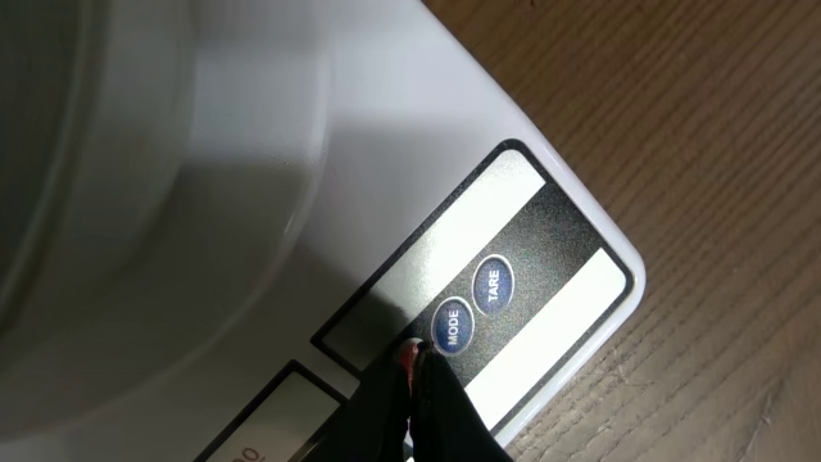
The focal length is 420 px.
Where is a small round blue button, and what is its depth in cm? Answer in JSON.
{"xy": [452, 327], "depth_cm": 10.4}
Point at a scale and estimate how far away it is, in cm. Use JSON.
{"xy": [440, 238], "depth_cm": 9.9}
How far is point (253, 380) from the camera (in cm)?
9.6
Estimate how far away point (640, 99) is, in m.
0.123
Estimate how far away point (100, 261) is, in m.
0.078
